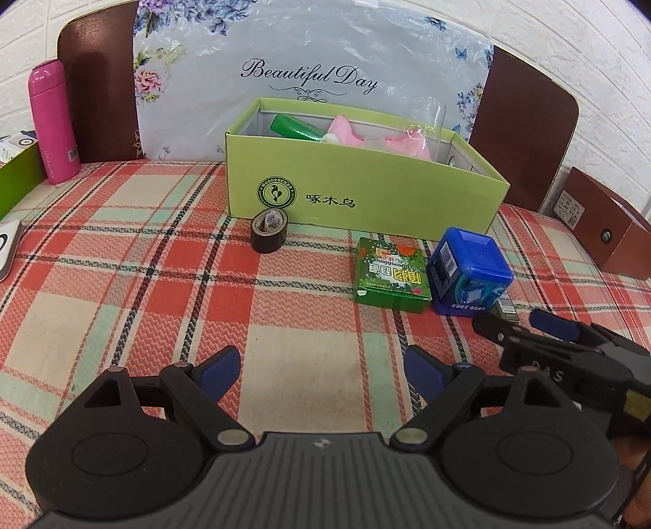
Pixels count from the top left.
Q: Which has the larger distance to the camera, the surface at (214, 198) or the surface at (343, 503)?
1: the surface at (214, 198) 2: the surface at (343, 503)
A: 1
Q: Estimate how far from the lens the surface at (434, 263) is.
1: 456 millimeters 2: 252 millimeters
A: 2
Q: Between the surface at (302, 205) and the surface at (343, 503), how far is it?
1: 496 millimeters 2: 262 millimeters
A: 2
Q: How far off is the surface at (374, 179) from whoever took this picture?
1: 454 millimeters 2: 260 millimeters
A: 2
